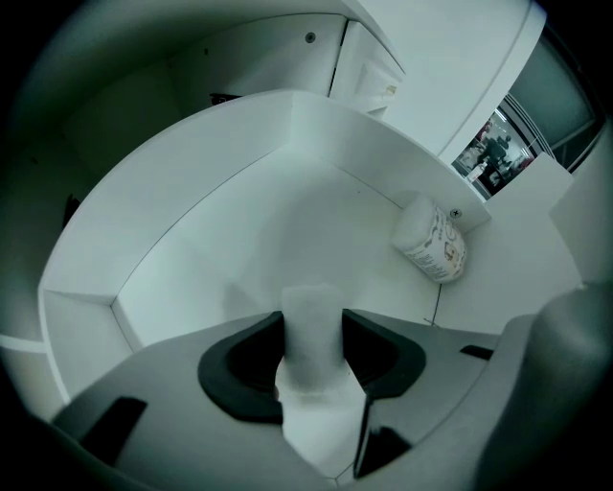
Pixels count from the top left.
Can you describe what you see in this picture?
My gripper's dark-tipped fingers are around a pale object above a white, rimmed compartment that has a white labelled container at its right side, with a small view of a room in the background.
What's the as-the-crow-flies distance from point (365, 214) to the point seen at (231, 250)? Tell me briefly.
Looks like 32.9 cm.
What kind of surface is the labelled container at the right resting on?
It is resting on a smooth white surface with a raised rim around it.
If you measured from the camera, how much farther would point (244, 279) be than point (304, 312)? Tell me briefly.
17.6 cm behind.
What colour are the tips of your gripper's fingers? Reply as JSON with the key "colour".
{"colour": "black"}
Is point (329, 210) at less than 70 cm from the camera? (Y/N)
Y.
How far back from the point seen at (231, 250) is point (378, 202) along the optical axis? Tell me briefly.
9.6 cm more distance.
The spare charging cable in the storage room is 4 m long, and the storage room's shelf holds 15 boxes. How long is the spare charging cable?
The spare charging cable is 4 m long.
